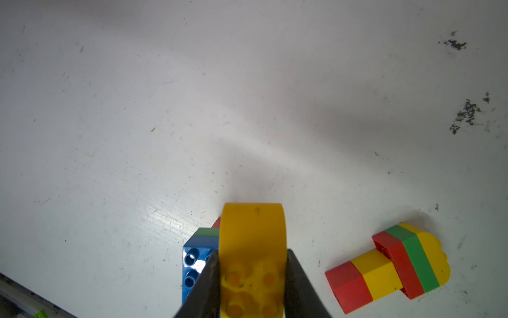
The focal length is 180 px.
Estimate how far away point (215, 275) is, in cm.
7.7
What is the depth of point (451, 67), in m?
0.243
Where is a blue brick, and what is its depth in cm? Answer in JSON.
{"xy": [200, 245], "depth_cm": 14.2}
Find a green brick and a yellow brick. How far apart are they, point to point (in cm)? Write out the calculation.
Green brick: at (403, 234), depth ≈ 22.3 cm
Yellow brick: at (376, 267), depth ≈ 21.6 cm
Gap across the image ≈ 5.1 cm
Depth gap = 22.3 - 21.6 = 0.7 cm
Total distance = √(gap across the image² + depth gap²) = √(5.1² + 0.7²) = 5.1 cm
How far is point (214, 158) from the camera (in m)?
0.257
